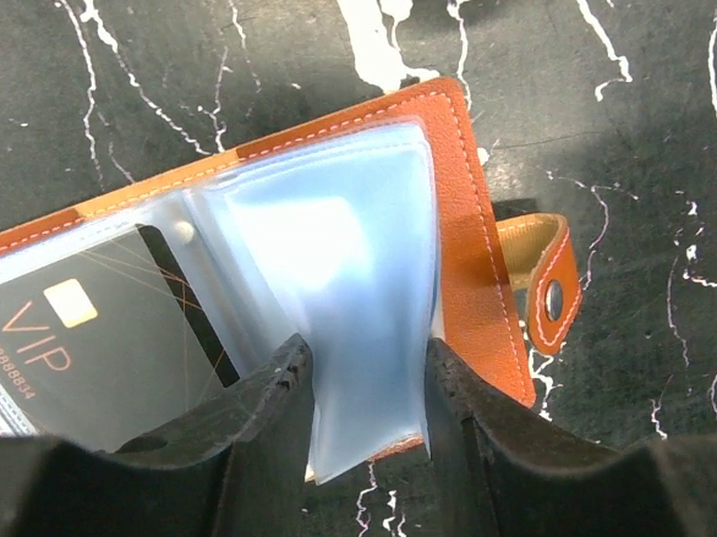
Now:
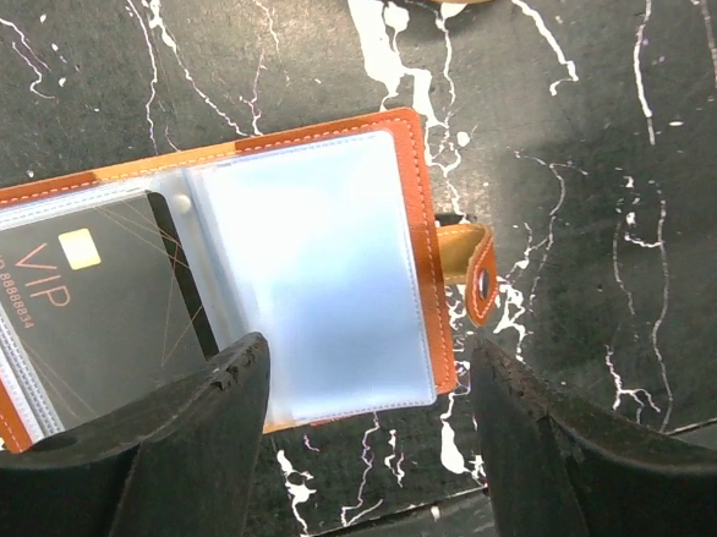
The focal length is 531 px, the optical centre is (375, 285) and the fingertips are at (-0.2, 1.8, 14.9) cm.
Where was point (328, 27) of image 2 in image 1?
[308, 17]
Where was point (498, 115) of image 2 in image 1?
[526, 127]
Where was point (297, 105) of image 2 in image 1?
[271, 116]
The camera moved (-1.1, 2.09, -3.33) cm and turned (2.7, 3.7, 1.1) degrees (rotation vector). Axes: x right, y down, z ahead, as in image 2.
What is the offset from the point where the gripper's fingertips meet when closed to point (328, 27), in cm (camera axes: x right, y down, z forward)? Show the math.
Same point in image 1: (308, 17)
Lens distortion: small
Corrected for the turn = (308, 17) rotated by (-2.7, -3.7, -1.1) degrees = (270, 47)
Disparity in x = 270 − 328 = -58 px
Pixels from centre = 270 − 375 = -105 px
Depth = (focal length × move right − pixels from centre × move ahead) / disparity = (531 × (-1.1) − (-105) × (-3.33)) / (-58) = (-584.1 − 349.65) / (-58) = -933.75 / (-58) = 16.1 cm
Right of the camera = (x − centre x) × depth / focal length = (328 − 375) × 16.1 / 531 = -1.4 cm
Down from the camera = (y − centre y) × depth / focal length = (27 − 285) × 16.1 / 531 = -7.8 cm
Offset = (right, down, depth) − fingertips = (-1.4, -7.8, 16.1) − (-0.2, 1.8, 14.9) = (-1.2, -9.6, 1.2) cm
Between the fingers? no
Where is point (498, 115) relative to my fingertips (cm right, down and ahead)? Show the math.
Same point in image 1: (526, 127)
Lens distortion: small
Corrected for the turn = (526, 127) rotated by (-2.7, -3.7, -1.1) degrees = (485, 154)
Disparity in y = 154 − 115 = 39 px
Pixels from centre = 154 − 285 = -131 px
Depth = (focal length × move down − pixels from centre × move ahead) / disparity = (531 × 2.09 − (-131) × (-3.33)) / 39 = (1109.79 − 436.23) / 39 = 673.56 / 39 = 17.3 cm
Right of the camera = (x − centre x) × depth / focal length = (498 − 375) × 17.3 / 531 = 4.0 cm
Down from the camera = (y − centre y) × depth / focal length = (115 − 285) × 17.3 / 531 = -5.5 cm
Offset = (right, down, depth) − fingertips = (4.0, -5.5, 17.3) − (-0.2, 1.8, 14.9) = (4.2, -7.3, 2.4) cm
Between the fingers? no
